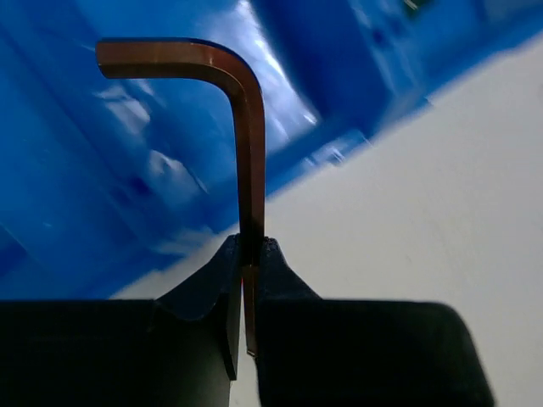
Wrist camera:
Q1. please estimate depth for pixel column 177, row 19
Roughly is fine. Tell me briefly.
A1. Looking through the camera, pixel column 177, row 19 is about 24 centimetres away.

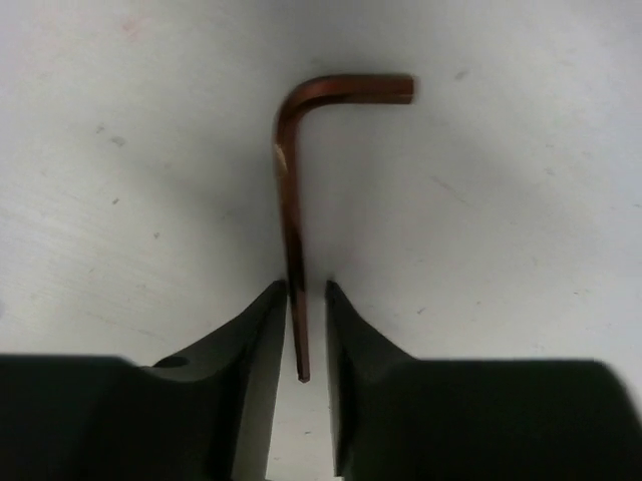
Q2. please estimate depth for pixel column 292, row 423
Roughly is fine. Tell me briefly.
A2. Looking through the camera, pixel column 292, row 423 is about 24 centimetres away.

